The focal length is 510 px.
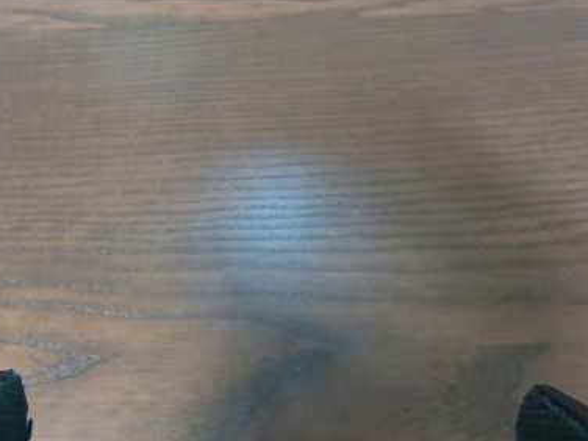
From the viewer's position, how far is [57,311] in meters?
0.190

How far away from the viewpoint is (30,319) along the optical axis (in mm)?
189

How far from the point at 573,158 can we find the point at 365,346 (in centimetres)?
12.7

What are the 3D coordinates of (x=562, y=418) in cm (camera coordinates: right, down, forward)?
(4.3, 3.2, 8.2)

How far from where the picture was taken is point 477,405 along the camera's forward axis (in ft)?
0.571

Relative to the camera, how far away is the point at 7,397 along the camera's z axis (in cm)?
8.5

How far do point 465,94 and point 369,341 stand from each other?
0.431 ft

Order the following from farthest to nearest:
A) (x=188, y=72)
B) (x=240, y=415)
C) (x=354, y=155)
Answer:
(x=188, y=72) → (x=354, y=155) → (x=240, y=415)

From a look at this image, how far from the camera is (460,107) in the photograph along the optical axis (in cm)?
24.2

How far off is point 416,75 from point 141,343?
0.582 feet

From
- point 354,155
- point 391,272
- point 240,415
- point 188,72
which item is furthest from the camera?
point 188,72

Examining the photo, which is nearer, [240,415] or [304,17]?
[240,415]

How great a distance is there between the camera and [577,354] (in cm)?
18.3

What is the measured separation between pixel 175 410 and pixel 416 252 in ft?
0.356

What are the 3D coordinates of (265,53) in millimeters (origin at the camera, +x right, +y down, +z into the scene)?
(-15, -85, 260)

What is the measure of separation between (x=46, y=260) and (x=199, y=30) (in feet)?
0.474

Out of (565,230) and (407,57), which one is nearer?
(565,230)

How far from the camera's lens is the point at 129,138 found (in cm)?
23.3

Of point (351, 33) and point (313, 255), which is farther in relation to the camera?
point (351, 33)

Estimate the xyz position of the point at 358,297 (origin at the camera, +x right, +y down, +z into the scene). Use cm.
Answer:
(2.4, 3.0, 19.4)

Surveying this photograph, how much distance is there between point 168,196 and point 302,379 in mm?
96

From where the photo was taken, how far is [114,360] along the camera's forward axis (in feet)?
0.595

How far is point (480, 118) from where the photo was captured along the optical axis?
9.38 inches
